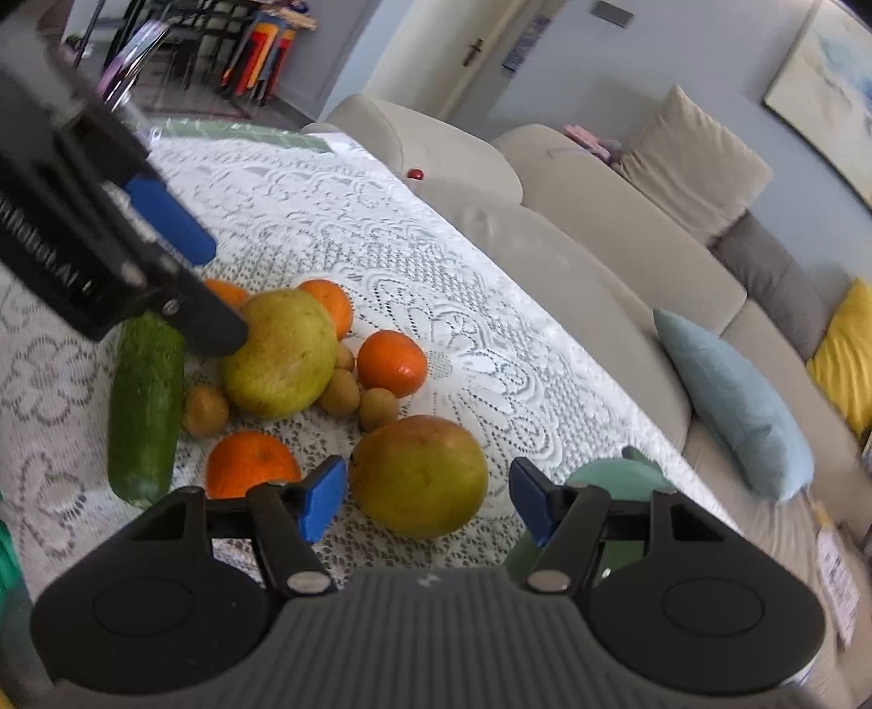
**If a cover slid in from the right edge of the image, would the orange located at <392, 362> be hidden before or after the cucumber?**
before

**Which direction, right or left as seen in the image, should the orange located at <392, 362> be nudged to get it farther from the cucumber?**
right

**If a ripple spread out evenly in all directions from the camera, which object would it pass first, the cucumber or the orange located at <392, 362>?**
the cucumber

